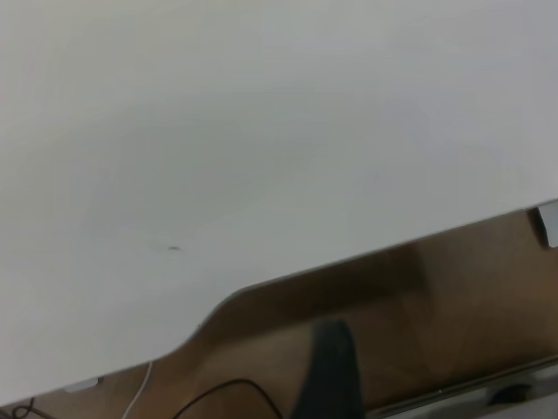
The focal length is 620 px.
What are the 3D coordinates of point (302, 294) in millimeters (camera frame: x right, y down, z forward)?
(46, 168, 1221)

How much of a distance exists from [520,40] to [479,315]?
87.6 centimetres

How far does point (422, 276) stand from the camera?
4.017 feet

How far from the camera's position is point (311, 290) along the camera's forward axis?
48.11 inches

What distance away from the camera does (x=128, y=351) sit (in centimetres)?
35.3

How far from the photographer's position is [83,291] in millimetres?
362

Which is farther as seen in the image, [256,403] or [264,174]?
[256,403]

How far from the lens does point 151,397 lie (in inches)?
46.30

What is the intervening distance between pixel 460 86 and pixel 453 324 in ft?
2.863

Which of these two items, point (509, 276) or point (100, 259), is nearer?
point (100, 259)

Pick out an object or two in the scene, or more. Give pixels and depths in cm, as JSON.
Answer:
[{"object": "brown wooden floor", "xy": [426, 316], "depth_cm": 120.3}]

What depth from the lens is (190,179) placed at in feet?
1.266

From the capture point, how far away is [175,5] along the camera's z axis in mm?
422

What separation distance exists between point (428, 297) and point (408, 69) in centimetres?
86.7

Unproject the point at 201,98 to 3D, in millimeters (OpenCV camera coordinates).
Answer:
(-50, -72, 402)

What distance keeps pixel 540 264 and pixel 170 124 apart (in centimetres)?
103.3

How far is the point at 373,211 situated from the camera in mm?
384
